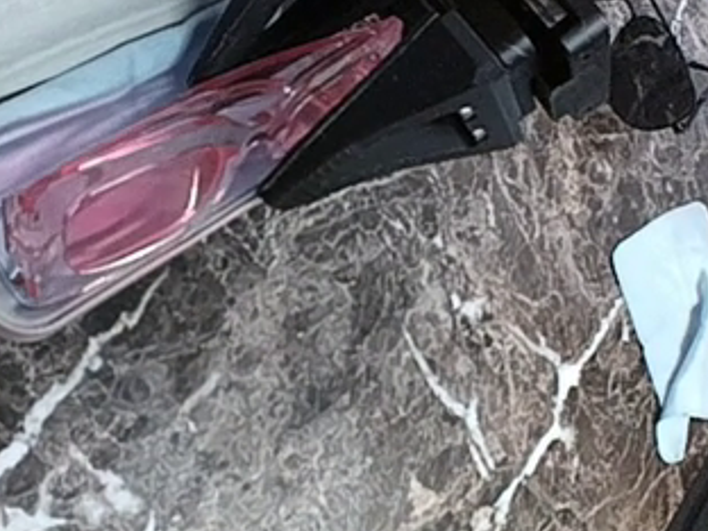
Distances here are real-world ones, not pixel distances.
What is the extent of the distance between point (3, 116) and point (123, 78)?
4.0cm

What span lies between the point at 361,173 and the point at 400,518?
0.414ft

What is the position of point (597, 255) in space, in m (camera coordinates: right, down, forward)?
(0.123, -0.005, 0.381)

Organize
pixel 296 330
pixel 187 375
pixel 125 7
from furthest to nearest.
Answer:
pixel 296 330 → pixel 187 375 → pixel 125 7

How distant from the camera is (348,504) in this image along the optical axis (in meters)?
0.26

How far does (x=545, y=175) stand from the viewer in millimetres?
369

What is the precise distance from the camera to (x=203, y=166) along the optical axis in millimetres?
225

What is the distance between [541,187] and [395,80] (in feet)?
0.62

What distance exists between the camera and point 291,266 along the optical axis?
266 mm

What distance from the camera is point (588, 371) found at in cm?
35.7

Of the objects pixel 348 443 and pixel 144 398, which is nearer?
pixel 144 398

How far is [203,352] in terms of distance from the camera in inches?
9.39

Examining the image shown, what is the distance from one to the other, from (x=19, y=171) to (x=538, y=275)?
0.758 ft

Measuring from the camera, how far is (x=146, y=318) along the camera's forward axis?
22.9 cm

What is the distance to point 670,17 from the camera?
20.34 inches

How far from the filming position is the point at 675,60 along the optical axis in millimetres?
393

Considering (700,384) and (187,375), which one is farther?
(700,384)

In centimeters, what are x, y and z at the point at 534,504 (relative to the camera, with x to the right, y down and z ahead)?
(7.8, 10.0, 31.6)

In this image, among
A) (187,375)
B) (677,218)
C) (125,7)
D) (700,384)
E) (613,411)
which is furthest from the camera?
(677,218)

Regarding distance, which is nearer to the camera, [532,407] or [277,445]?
[277,445]

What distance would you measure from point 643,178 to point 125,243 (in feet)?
1.05

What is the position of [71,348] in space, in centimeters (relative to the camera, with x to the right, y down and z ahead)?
(-8.1, 2.4, 21.2)

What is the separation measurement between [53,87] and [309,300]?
0.11m
